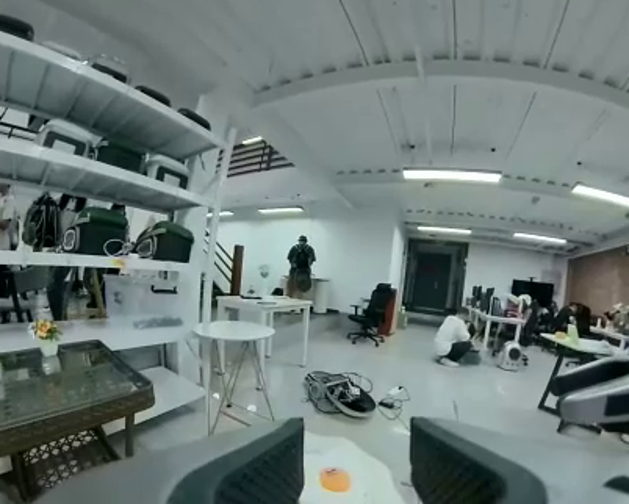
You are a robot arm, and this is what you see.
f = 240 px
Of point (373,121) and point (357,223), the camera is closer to point (373,121).
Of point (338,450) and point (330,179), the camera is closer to point (338,450).
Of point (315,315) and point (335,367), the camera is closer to point (335,367).
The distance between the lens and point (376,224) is 5.25 m.
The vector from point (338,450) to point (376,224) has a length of 4.88 m.
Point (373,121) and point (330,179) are 1.62 m apart.
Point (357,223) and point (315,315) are 2.31 m apart.
